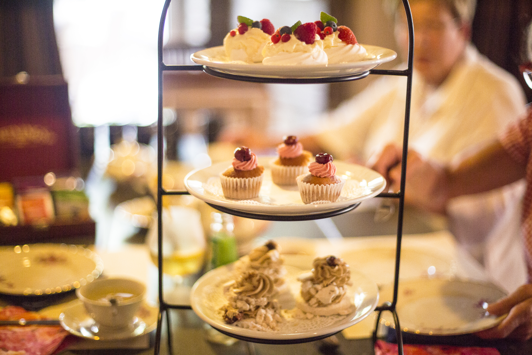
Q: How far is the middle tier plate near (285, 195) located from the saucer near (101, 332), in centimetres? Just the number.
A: 30.9
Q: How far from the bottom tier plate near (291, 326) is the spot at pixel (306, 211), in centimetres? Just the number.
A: 14.5
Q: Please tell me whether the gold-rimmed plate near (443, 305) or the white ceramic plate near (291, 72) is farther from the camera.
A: gold-rimmed plate
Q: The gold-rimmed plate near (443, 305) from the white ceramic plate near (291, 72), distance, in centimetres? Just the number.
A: 44.6
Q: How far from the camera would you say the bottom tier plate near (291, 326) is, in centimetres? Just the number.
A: 79.3
